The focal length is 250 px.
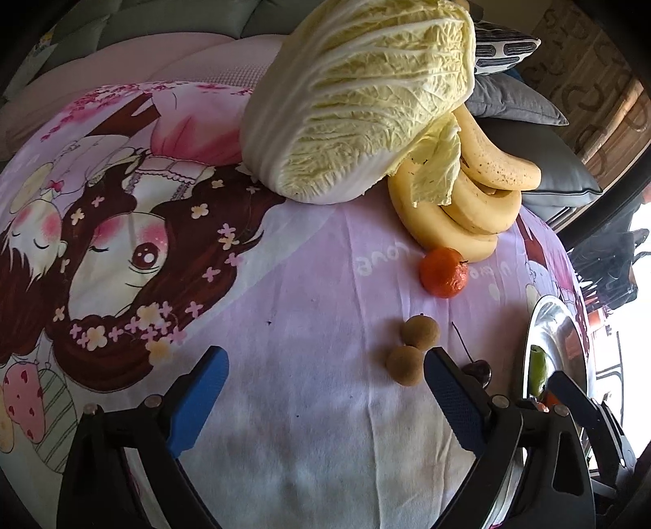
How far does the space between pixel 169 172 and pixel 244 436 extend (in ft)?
0.634

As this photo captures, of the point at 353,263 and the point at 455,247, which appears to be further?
the point at 455,247

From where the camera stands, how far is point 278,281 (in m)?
0.152

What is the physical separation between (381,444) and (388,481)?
0.095 ft

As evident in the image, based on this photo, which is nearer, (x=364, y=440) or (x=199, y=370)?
(x=199, y=370)

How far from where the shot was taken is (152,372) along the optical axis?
0.108m

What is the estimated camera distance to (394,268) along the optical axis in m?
0.182

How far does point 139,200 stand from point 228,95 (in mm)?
196

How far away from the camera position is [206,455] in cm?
9.8

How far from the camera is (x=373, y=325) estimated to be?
0.158 meters

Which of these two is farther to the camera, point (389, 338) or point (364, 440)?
point (389, 338)

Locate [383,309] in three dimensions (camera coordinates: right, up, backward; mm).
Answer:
(40, -20, -165)

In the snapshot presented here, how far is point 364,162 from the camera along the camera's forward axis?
127 mm

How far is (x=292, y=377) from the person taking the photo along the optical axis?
13.1 centimetres

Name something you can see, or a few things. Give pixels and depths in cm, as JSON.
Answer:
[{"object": "longans", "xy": [411, 346], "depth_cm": 14.4}]

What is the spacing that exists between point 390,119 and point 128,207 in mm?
181

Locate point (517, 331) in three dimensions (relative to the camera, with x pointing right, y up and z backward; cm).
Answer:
(20.6, -5.4, -20.3)

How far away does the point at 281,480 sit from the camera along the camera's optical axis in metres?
0.103
